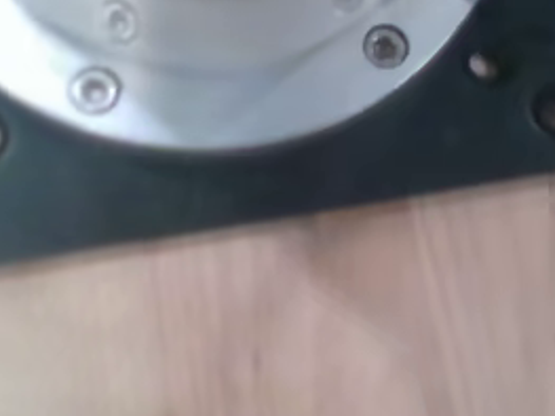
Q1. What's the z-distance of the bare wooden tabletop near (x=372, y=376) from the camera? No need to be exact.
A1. Approximately 244 millimetres

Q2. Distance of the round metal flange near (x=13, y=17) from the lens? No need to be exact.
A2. Approximately 236 millimetres

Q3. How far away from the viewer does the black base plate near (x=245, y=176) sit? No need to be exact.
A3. Approximately 244 millimetres

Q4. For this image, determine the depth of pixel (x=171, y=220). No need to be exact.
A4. Approximately 243 millimetres

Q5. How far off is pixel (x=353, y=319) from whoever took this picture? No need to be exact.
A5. Approximately 246 millimetres

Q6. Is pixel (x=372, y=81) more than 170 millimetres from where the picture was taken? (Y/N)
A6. Y

